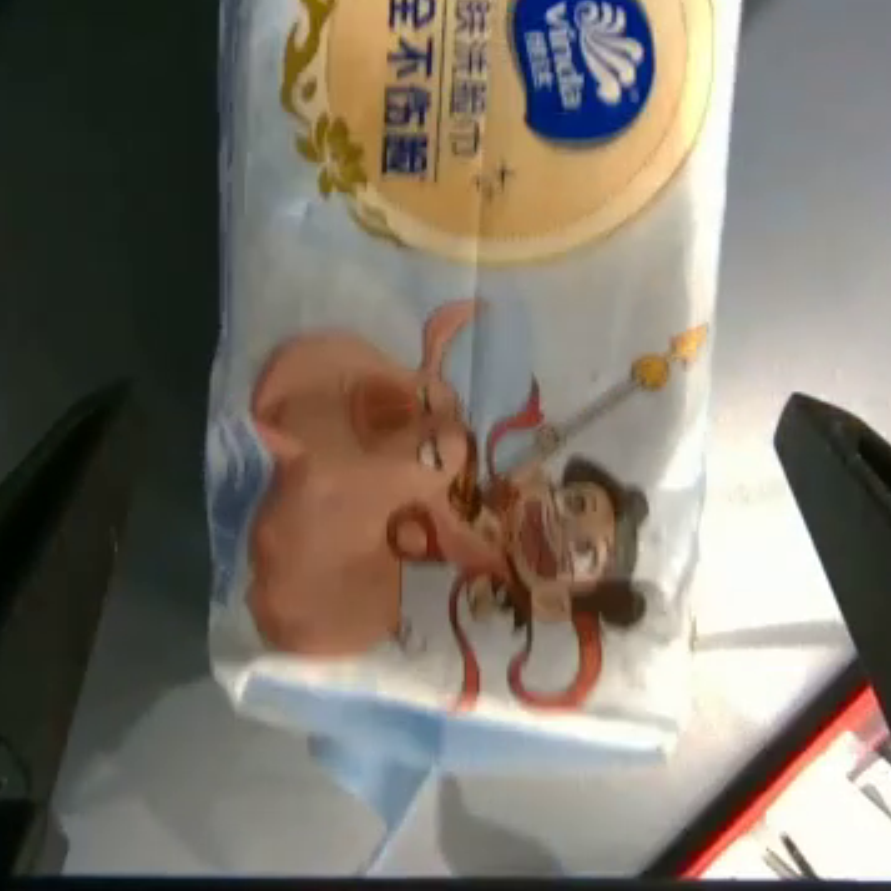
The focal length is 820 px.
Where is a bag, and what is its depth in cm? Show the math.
Position in the image: (475, 133)
Edge pixels: (212, 377), (706, 393)
Size in pixels = √((706 - 212)² + (393 - 377)²) = 494 px
Actual size ≈ 7.2 cm
Distance from the camera = focal length · actual size / size in pixels = 820 · 7.2 / 494 = 12.0 cm
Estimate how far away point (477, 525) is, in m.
0.118
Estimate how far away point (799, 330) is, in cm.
20.8
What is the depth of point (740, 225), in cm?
20.4
